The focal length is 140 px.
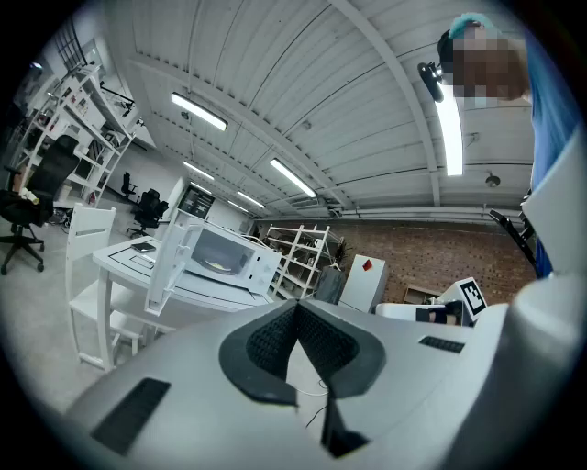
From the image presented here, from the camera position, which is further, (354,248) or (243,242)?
(354,248)

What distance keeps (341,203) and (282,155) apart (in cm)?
168.7

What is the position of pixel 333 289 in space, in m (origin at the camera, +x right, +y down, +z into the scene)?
(0.704, 1.047, 2.389)

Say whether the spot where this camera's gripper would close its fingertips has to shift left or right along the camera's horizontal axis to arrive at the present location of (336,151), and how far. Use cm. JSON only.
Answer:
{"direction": "right", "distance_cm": 65.8}

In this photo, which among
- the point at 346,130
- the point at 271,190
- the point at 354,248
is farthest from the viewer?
the point at 271,190

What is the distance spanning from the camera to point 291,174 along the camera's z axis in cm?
251.4

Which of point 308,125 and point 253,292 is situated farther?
point 308,125

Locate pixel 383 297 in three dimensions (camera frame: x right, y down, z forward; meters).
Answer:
(1.565, 1.150, 2.063)

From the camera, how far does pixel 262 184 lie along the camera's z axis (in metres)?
3.836

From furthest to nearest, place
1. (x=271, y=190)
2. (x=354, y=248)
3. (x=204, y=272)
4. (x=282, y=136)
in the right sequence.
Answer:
(x=271, y=190)
(x=354, y=248)
(x=282, y=136)
(x=204, y=272)

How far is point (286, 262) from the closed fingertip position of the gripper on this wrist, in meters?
3.521

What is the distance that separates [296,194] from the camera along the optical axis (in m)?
3.950

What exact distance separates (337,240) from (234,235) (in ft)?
9.655

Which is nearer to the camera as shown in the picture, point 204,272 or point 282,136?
point 204,272

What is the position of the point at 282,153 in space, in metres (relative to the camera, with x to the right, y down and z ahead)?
(-0.240, -1.570, 2.517)

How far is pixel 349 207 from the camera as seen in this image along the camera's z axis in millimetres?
3231

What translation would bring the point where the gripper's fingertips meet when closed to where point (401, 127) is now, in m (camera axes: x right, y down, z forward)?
(1.262, -1.320, 1.052)

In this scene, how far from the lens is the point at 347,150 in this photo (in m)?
1.896

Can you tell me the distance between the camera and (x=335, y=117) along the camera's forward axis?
4.795 feet

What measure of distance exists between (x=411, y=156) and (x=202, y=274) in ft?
8.387

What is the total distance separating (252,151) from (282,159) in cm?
71.0

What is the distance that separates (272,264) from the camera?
2.331 feet

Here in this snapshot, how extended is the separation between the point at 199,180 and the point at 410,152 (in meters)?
5.733

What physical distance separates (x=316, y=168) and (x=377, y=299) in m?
2.596

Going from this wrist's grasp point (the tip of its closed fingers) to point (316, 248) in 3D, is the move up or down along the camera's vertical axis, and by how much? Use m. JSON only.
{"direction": "down", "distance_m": 0.299}

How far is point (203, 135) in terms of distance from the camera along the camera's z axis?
2.578 metres

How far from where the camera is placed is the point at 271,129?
1945 millimetres
